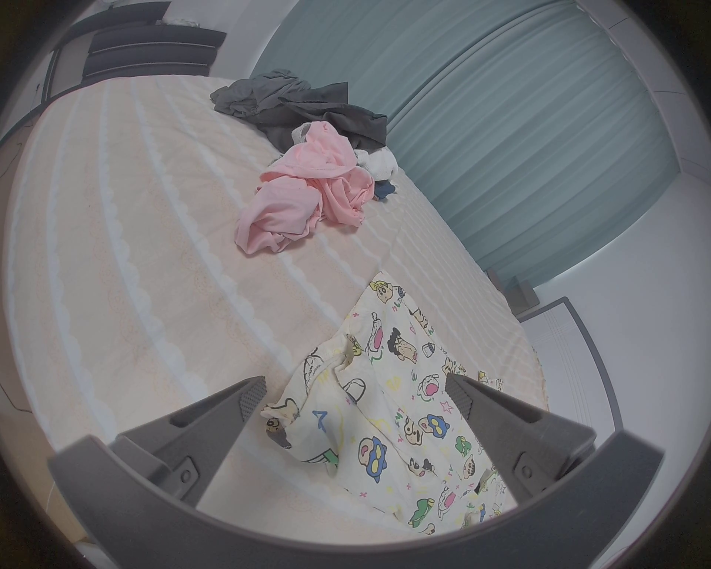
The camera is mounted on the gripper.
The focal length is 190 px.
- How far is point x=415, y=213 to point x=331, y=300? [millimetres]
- 606 millimetres
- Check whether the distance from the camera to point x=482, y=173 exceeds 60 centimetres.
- Yes
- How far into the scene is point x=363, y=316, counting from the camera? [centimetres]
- 25.2 centimetres
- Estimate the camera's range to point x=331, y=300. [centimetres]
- 24.3 centimetres
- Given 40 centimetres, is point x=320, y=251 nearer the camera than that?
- Yes
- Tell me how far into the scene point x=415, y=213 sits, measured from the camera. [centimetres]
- 70.2 centimetres
